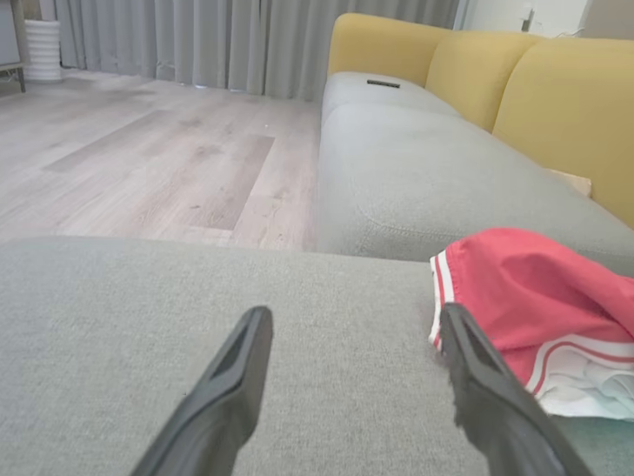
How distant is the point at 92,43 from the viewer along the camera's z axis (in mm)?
3530

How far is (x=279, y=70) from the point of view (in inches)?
140.95

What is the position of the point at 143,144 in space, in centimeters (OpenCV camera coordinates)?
(-75.9, -40.4, 197.8)

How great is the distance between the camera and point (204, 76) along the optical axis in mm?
3608

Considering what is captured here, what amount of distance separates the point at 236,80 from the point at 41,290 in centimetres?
354.3

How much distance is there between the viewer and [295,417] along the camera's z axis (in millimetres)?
235

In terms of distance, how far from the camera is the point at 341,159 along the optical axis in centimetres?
95.2

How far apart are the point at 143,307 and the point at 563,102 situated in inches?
48.01

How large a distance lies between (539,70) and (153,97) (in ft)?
8.054

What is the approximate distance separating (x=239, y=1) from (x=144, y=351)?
11.908 feet

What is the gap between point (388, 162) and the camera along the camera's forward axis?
2.799ft

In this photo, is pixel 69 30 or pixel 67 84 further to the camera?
pixel 69 30

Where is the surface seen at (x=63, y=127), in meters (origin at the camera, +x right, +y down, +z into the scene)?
(-1.156, -0.502, 2.084)

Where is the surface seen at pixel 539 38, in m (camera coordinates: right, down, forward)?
(0.787, -0.706, 1.497)

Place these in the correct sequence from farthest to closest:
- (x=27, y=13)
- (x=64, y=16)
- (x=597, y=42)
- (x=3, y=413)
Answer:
(x=64, y=16) → (x=27, y=13) → (x=597, y=42) → (x=3, y=413)

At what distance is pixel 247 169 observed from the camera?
184.8 centimetres

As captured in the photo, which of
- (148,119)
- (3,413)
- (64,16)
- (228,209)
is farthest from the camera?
(64,16)

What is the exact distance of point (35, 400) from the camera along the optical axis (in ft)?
0.782

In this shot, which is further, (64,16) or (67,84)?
(64,16)

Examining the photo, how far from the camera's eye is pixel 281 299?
348 millimetres

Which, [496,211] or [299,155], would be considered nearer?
[496,211]

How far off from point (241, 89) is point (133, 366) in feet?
11.959

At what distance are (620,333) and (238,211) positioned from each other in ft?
4.227
